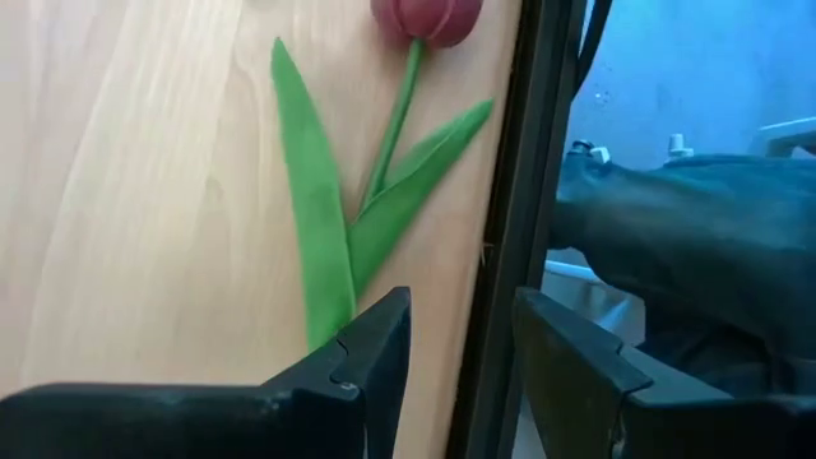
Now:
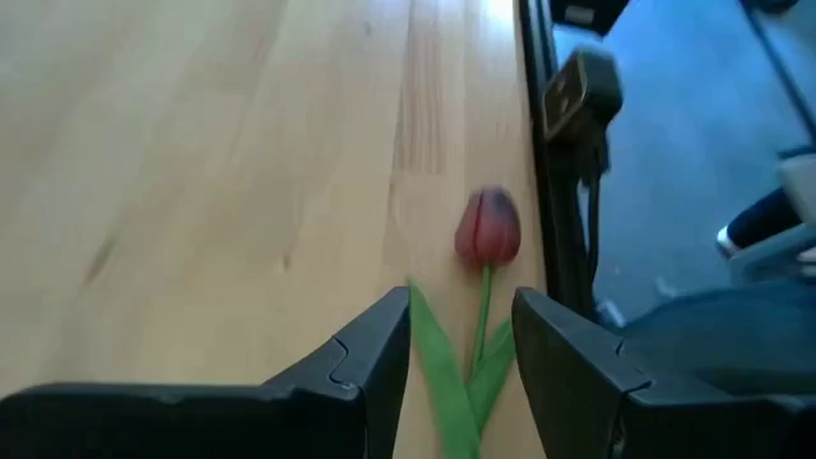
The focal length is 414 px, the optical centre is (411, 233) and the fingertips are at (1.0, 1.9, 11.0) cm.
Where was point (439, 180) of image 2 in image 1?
out of view
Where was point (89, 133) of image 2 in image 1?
out of view
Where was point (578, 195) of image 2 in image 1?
out of view
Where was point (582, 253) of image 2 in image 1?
[572, 50]
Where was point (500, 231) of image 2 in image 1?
out of view
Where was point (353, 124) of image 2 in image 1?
out of view
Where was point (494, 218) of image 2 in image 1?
out of view
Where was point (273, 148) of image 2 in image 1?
out of view
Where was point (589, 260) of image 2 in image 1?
[580, 62]
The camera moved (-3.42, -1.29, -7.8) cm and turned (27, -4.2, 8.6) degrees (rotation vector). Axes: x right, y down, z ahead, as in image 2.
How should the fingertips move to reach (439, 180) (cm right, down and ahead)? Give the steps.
In image 1: out of view, so can't triangulate
Depth by eye ≈ 26.7 cm
Right of the camera = (x - centre x) × depth / focal length = (439 - 411) × 26.7 / 414 = 1.8 cm
Down from the camera = (y - centre y) × depth / focal length = (180 - 233) × 26.7 / 414 = -3.4 cm
Offset = (right, down, depth) - fingertips = (1.8, -3.4, 26.7) - (1.0, 1.9, 11.0) = (0.8, -5.3, 15.7) cm
Would closing now pinch that exact spot? no
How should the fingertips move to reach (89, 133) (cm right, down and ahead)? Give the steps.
In image 1: out of view, so can't triangulate
Depth by eye ≈ 23.4 cm
Right of the camera ≈ -18.4 cm
Down from the camera ≈ -5.8 cm
Offset = (right, down, depth) - fingertips = (-18.4, -5.8, 23.4) - (1.0, 1.9, 11.0) = (-19.4, -7.7, 12.4) cm
Would closing now pinch that exact spot? no
